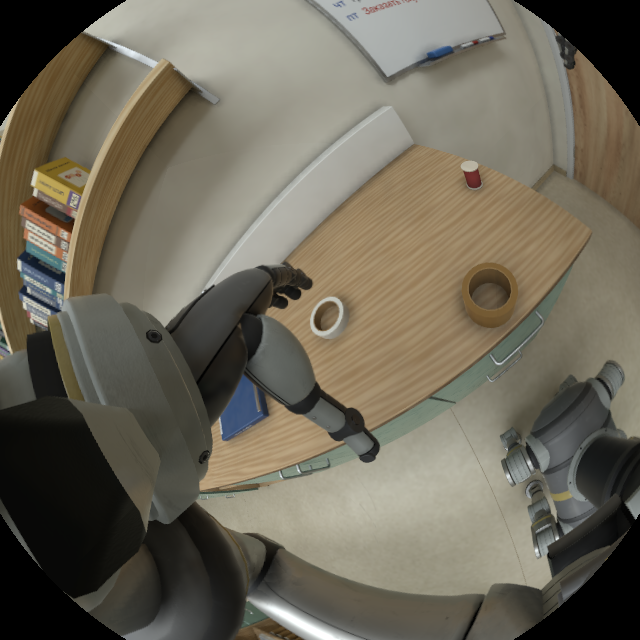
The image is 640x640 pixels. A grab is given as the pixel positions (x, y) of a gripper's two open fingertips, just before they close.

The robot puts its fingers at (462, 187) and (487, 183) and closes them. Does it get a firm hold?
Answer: No

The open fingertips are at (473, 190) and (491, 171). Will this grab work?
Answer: No

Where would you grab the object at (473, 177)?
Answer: [[460, 177], [484, 174]]

